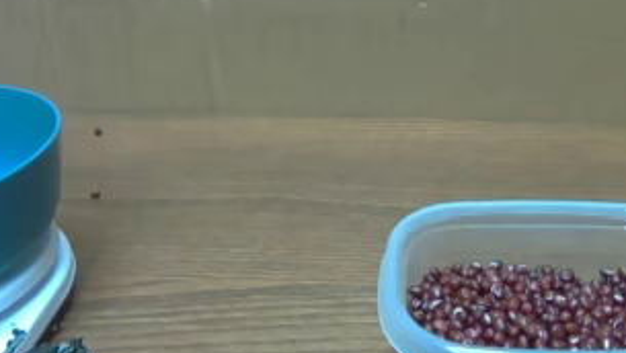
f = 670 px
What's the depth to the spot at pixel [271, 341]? 373 millimetres.
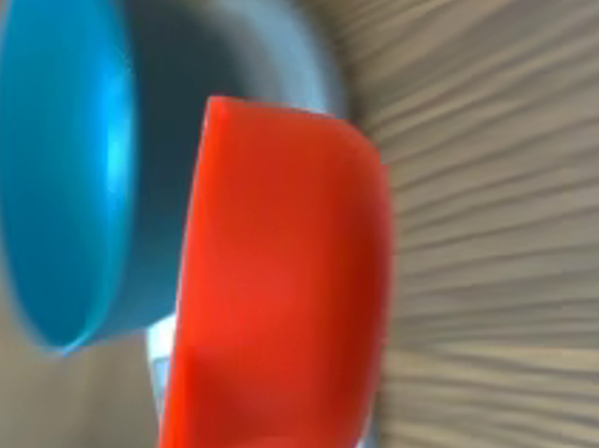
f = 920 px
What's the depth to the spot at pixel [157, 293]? 345 millimetres.
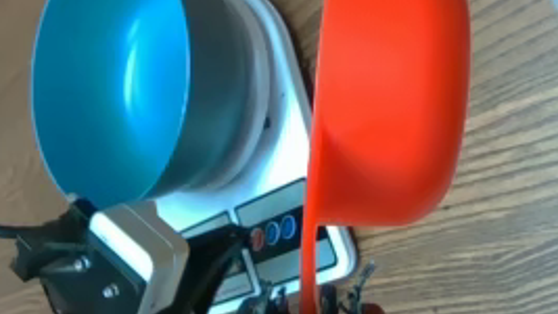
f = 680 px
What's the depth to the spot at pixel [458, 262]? 367 millimetres.
